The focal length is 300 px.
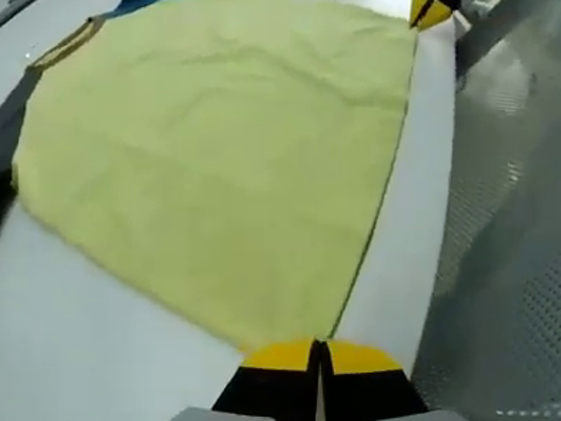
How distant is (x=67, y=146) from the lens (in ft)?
0.607

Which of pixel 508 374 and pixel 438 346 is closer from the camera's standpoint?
pixel 508 374

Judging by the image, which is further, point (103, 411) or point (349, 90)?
point (349, 90)

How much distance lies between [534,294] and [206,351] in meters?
0.147

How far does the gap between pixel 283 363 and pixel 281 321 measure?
42mm

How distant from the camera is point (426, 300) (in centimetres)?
13.3

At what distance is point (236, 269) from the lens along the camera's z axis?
142mm

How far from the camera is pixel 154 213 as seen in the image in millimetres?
157

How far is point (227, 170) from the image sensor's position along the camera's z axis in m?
0.171

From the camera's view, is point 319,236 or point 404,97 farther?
point 404,97

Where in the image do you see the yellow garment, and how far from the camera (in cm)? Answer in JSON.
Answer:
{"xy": [214, 147], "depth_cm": 18.0}

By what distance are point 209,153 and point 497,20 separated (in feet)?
1.116

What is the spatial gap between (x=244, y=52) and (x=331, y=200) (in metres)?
0.162

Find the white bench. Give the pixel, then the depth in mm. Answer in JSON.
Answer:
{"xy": [102, 347], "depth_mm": 122}

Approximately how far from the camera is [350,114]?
195 mm

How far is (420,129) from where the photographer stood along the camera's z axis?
19.3cm

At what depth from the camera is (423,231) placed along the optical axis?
0.499 feet

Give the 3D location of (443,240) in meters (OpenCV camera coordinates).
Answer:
(0.093, 0.018, 0.157)

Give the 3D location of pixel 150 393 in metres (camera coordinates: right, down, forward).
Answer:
(-0.063, 0.083, 0.113)
